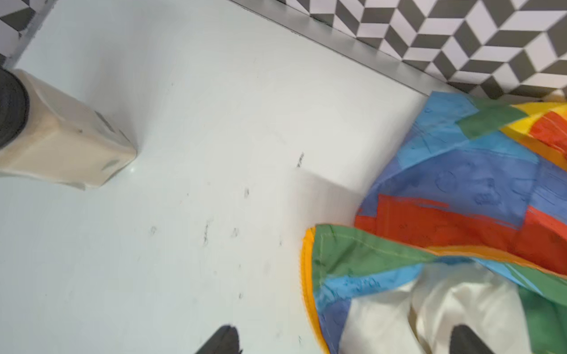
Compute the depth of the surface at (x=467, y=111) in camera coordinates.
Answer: 25.2 centimetres
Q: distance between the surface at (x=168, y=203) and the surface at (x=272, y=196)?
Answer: 8.6 centimetres
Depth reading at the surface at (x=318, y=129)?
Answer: 28.4 centimetres
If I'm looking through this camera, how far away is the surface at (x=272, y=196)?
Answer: 27.1 centimetres
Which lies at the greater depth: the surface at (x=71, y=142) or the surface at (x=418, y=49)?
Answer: the surface at (x=418, y=49)
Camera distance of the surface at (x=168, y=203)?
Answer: 27.0 centimetres
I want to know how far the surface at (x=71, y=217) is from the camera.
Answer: 26.9 centimetres
